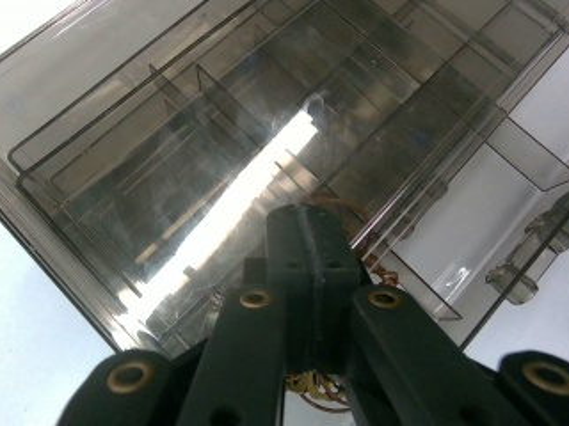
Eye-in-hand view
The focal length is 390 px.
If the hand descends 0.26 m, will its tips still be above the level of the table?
No.
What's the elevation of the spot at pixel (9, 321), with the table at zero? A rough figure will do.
0.00 m.
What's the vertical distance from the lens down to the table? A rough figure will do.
0.21 m.
